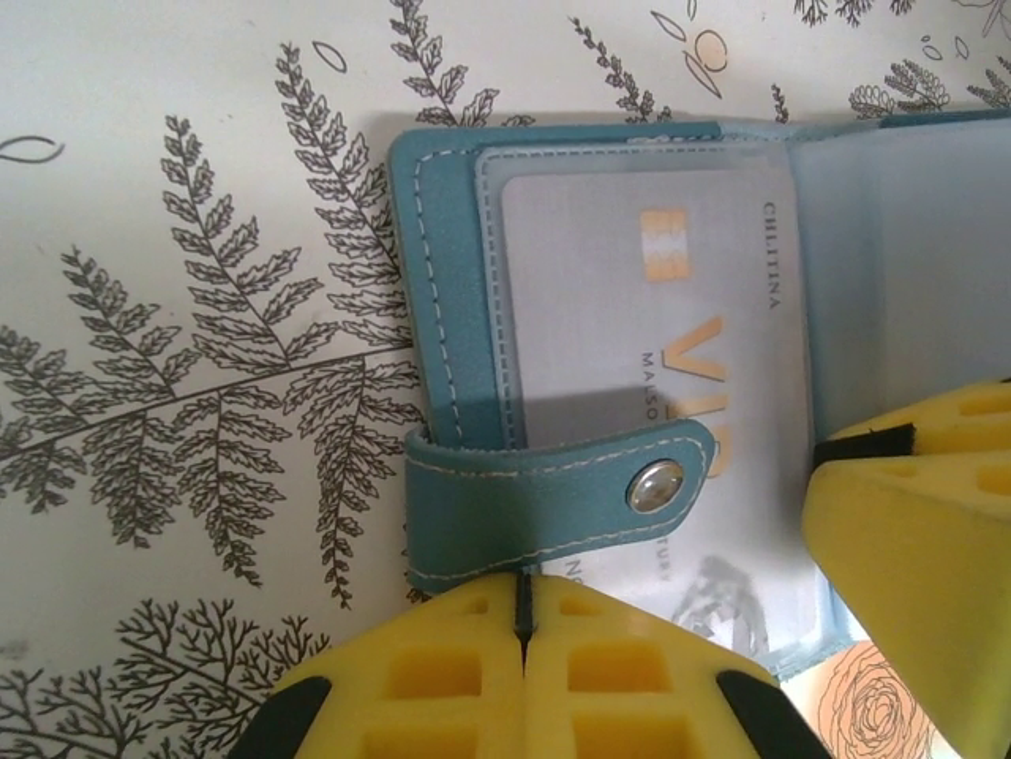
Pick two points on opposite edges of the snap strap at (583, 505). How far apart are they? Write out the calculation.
True span ≈ 4.4 cm
Edge pixels: (406, 511), (693, 502)
Span in the image = sqrt((693 - 406)^2 + (511 - 502)^2) = 287 px
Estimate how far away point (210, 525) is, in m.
0.081
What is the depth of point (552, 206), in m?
0.091
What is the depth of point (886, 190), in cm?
11.6
